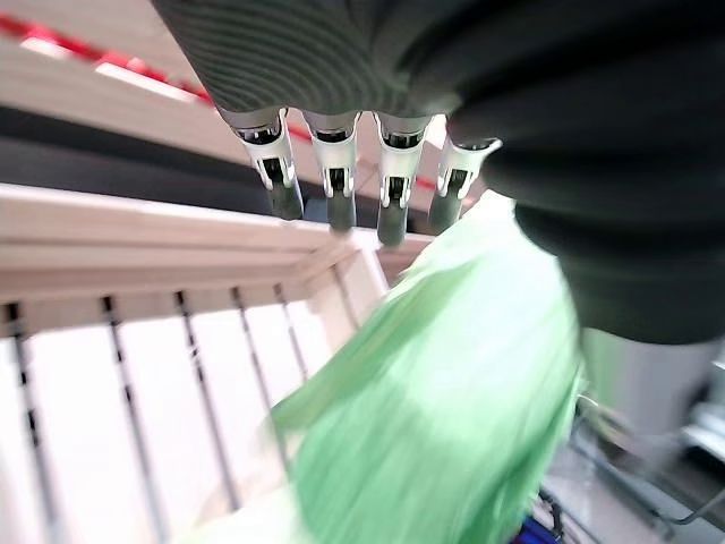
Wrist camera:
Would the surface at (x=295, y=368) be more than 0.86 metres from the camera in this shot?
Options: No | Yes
No
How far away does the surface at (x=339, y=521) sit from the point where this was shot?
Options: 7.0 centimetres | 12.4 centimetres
12.4 centimetres
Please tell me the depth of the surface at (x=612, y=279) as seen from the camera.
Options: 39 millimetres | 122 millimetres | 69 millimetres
69 millimetres
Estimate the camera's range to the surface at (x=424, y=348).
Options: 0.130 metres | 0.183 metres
0.130 metres
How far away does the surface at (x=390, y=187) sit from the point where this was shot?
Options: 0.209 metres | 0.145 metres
0.145 metres
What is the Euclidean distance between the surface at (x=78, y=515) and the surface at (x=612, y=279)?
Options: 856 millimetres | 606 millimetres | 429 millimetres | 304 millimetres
429 millimetres
